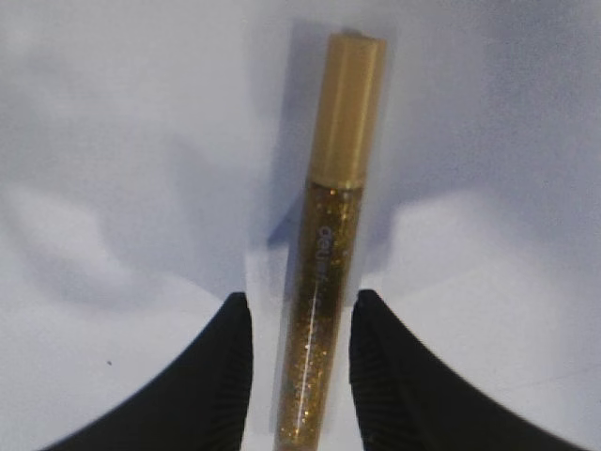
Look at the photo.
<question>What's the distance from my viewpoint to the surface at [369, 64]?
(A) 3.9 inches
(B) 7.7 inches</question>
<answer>(A)</answer>
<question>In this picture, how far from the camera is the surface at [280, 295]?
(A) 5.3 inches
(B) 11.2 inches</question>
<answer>(A)</answer>
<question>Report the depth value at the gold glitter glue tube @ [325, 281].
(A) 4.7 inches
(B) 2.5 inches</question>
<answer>(A)</answer>
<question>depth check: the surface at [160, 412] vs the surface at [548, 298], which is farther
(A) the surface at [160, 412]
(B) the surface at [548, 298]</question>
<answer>(B)</answer>
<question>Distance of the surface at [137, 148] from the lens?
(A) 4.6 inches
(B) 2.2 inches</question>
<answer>(A)</answer>
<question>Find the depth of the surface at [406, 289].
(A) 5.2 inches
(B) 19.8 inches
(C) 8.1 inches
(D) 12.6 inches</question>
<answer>(A)</answer>
